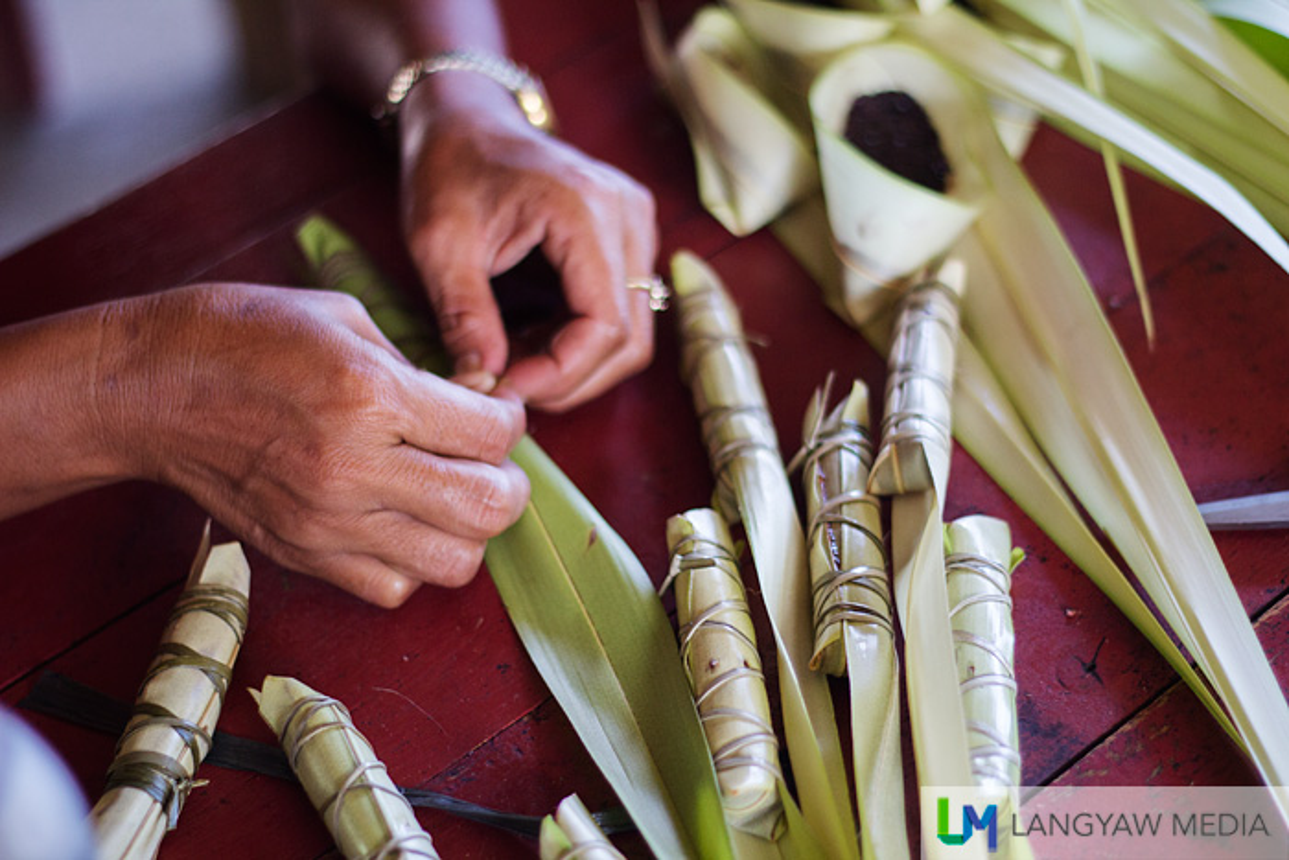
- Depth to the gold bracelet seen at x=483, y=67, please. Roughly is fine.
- 585 millimetres.
